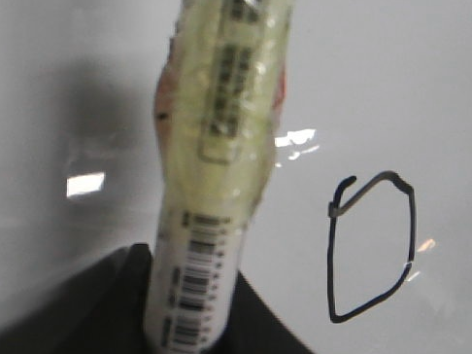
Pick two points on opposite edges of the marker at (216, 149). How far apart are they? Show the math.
Physical span ≈ 1.9 cm
Opposite edges: (158, 143), (274, 156)
Span in pixels = √((274 - 158)² + (156 - 143)²) = 117 px
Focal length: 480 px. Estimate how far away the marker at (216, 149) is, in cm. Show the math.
Distance from the camera = focal length · physical span / span in pixels = 480 · 1.9 / 117 = 7.8 cm
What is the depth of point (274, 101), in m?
0.075
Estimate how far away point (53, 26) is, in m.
0.106
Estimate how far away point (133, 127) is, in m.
0.120
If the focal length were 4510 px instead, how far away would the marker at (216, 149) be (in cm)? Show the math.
Distance from the camera = focal length · physical span / span in pixels = 4510 · 1.9 / 117 = 73.2 cm
